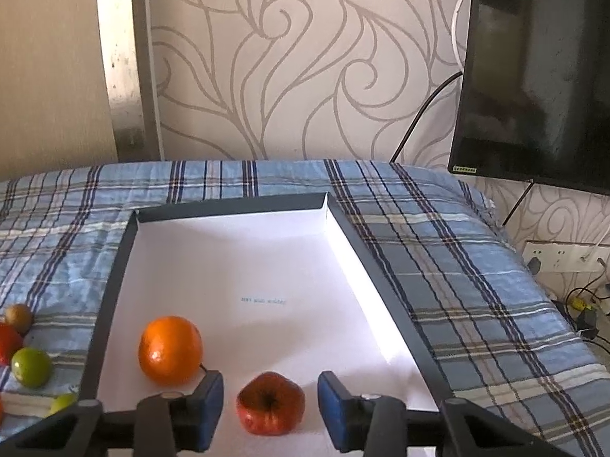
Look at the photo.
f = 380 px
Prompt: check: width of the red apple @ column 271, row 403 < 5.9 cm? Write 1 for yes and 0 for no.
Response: 1

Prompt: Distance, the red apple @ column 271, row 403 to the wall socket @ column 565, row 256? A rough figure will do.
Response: roughly 91 cm

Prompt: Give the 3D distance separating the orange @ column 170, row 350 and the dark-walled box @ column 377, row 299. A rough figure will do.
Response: roughly 13 cm

